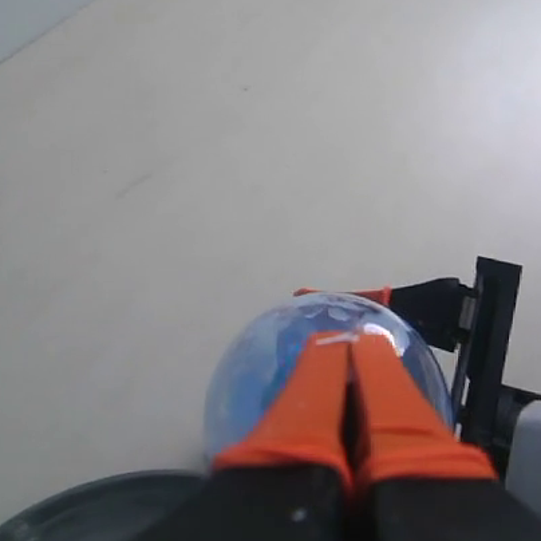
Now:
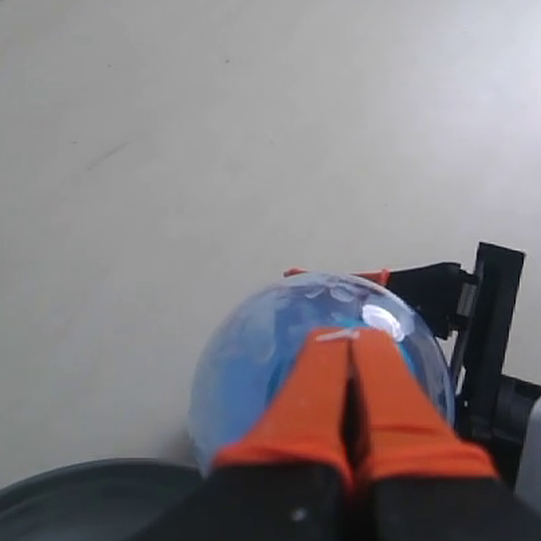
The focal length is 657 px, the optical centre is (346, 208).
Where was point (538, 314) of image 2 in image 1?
out of view
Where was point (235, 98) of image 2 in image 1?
[248, 129]
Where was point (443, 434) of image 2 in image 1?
on the gripper
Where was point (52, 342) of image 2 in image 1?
[83, 363]
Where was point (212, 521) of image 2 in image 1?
on the gripper
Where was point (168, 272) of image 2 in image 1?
[188, 295]
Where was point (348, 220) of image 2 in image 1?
[358, 240]
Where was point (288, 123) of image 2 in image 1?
[299, 150]
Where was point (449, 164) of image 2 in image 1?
[455, 182]
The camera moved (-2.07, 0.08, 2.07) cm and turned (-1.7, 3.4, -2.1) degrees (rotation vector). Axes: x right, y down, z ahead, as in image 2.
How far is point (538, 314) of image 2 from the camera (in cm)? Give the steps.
In image 1: out of view, so can't triangulate
Depth by eye ≈ 42.7 cm
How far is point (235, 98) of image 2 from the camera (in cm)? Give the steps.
In image 1: (248, 129)
Lens distortion: small
Without the rotation = (248, 129) rotated by (1.7, -3.4, 2.1) degrees = (211, 104)
Shift in x = 211 − 235 = -24 px
Pixels from centre = 211 − 346 = -135 px
Depth = (focal length × move right − pixels from centre × move ahead) / shift = (657 × (-2.07) − (-135) × 2.07) / (-24) = (-1359.99 − (-279.45)) / (-24) = -1080.54 / (-24) = 45.0 cm
